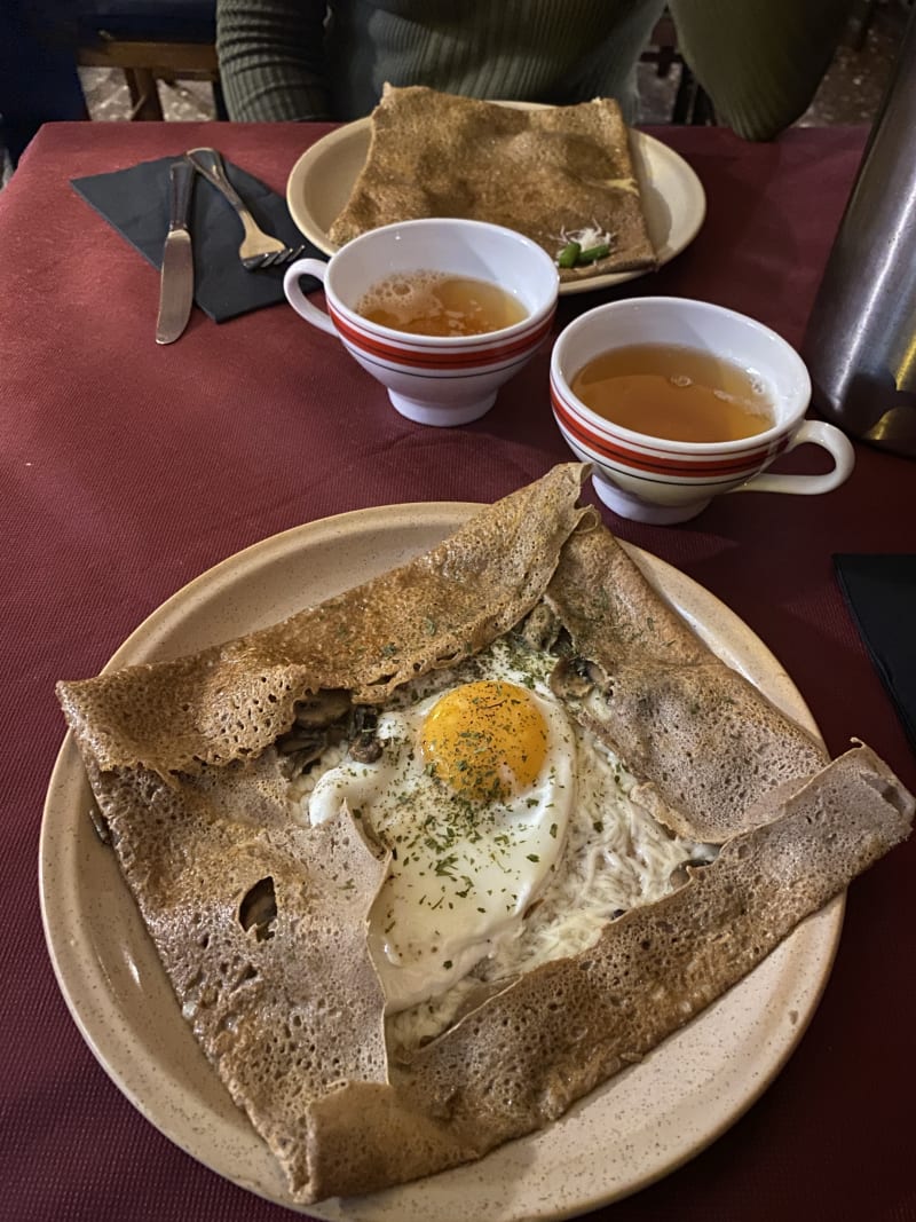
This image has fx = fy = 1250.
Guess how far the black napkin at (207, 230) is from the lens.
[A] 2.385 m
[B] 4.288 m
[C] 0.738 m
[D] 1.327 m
[C] 0.738 m
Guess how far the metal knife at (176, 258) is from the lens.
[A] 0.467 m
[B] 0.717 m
[B] 0.717 m
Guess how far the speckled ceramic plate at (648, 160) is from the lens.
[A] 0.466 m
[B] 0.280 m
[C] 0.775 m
[C] 0.775 m
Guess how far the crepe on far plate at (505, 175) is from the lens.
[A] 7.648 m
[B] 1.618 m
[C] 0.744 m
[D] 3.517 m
[C] 0.744 m
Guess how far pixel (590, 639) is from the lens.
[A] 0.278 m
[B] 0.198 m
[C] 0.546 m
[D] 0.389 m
[C] 0.546 m
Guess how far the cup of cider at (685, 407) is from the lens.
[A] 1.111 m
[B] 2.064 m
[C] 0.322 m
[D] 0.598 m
[D] 0.598 m
